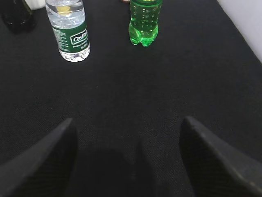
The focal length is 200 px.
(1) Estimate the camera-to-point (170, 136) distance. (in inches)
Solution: 11.4 in or so.
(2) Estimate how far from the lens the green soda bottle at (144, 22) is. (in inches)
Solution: It's roughly 14.1 in from the lens.
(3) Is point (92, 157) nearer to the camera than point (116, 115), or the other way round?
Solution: Point (92, 157), it seems.
